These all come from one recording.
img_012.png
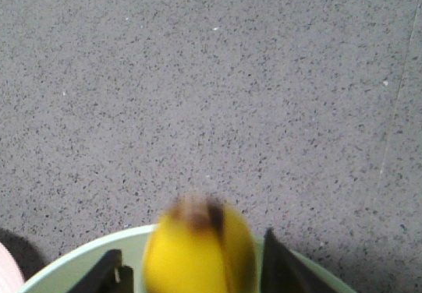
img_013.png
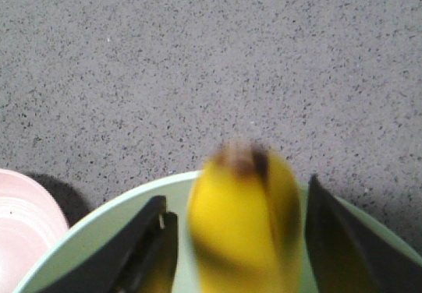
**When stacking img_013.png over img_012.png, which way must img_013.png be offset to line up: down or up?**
down

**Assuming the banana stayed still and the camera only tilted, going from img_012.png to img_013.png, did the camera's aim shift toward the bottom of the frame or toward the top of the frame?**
toward the bottom of the frame

